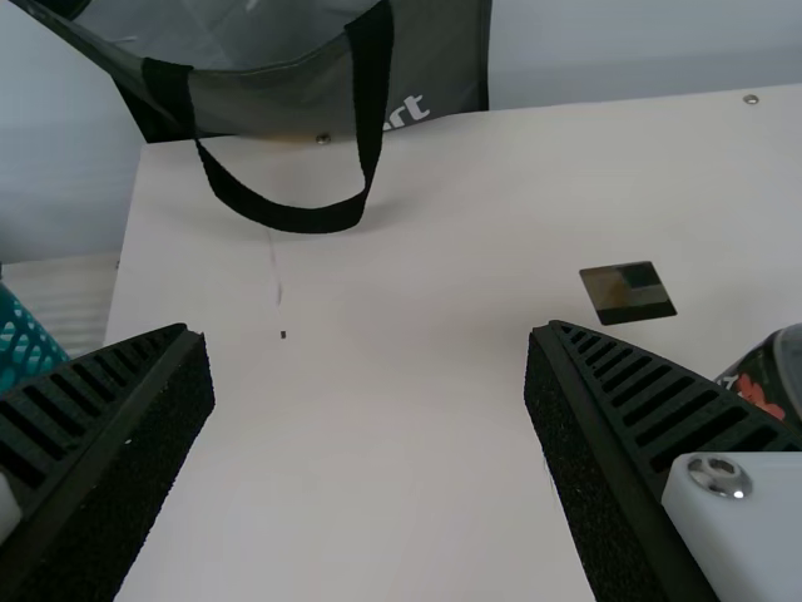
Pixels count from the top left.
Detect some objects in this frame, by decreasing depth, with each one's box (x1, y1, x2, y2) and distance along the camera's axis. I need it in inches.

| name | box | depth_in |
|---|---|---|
| dark square card | [580, 262, 677, 325] | 14.9 |
| teal plastic basket | [0, 283, 69, 394] | 14.5 |
| gray tote bag | [13, 0, 491, 233] | 10.0 |
| black can | [717, 325, 802, 433] | 8.6 |

